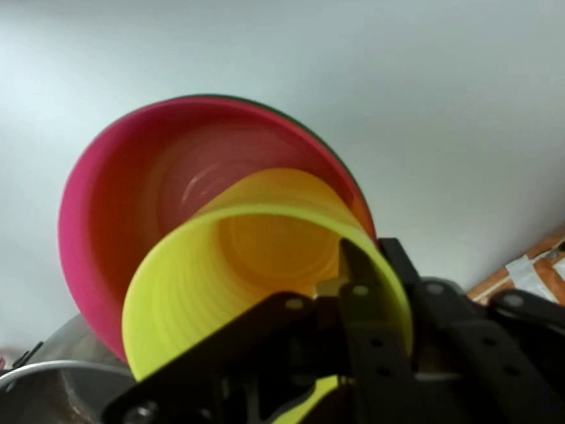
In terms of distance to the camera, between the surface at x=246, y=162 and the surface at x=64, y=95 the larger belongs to the surface at x=64, y=95.
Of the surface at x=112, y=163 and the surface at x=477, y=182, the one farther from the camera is the surface at x=477, y=182.
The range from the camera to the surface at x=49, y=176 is 278 mm.
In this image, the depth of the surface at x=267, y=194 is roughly 142 mm.
